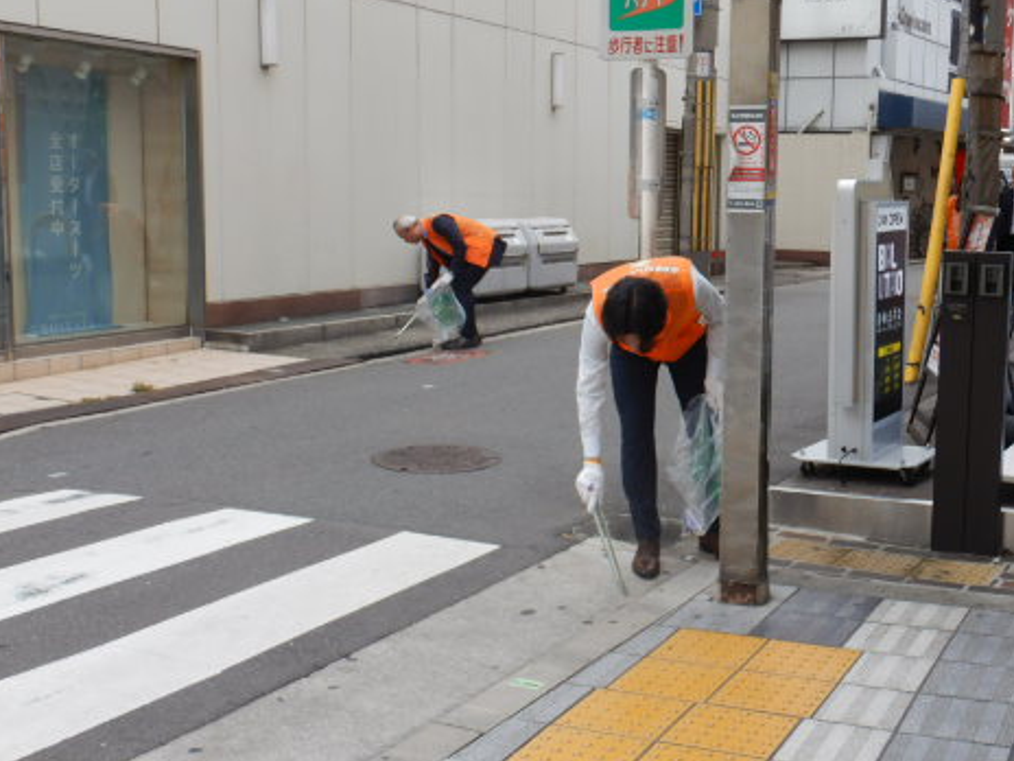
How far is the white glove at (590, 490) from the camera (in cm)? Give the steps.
Opposite edges: (593, 461), (590, 513)
Physical size: about 18.4 cm
Size in pixels = sqrt((593 - 590)^2 + (513 - 461)^2) = 52 px
Focal length: about 1370 px
Distance = focal length * physical size / size in pixels = 1370 * 18.4 / 52 = 484.8 cm
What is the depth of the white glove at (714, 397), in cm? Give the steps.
Opposite edges: (716, 376), (716, 417)
Physical size: about 15.4 cm
Size in pixels = 417 - 376 = 41 px
Distance = focal length * physical size / size in pixels = 1370 * 15.4 / 41 = 514.6 cm
